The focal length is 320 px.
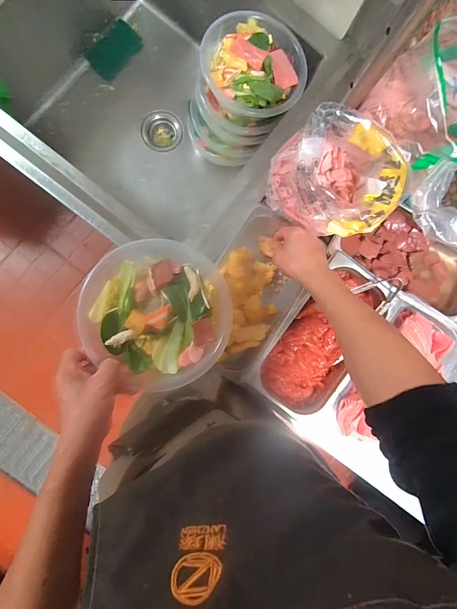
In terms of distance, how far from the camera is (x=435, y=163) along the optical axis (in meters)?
0.530

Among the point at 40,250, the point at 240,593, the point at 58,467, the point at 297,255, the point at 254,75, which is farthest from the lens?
the point at 40,250

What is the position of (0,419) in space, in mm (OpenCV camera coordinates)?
(-960, 484, 1328)

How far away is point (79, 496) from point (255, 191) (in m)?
0.576

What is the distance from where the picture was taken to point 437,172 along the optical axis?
53.4 cm

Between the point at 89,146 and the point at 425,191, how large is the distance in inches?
35.23

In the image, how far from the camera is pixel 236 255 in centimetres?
60.0

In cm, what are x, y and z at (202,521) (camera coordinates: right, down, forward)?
(-2.1, 17.8, 25.8)

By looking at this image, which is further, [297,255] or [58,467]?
[297,255]

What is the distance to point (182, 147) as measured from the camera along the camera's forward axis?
0.927 metres

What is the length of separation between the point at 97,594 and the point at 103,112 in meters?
1.083

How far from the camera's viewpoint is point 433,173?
1.764ft

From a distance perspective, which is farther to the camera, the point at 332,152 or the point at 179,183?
the point at 179,183

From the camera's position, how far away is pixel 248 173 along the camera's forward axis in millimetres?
647

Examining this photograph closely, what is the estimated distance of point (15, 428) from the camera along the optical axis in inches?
52.82

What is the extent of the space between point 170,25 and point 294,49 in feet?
1.454

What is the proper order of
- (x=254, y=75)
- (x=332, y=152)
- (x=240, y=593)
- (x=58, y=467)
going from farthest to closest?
(x=254, y=75)
(x=332, y=152)
(x=58, y=467)
(x=240, y=593)

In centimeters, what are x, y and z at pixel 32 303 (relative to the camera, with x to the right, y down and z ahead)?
(-93.4, -0.3, 150.5)

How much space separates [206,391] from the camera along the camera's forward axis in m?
0.770

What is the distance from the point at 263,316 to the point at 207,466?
373 millimetres

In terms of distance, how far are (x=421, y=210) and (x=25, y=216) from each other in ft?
4.706

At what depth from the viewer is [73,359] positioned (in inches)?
17.17

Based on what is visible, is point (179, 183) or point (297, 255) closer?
point (297, 255)
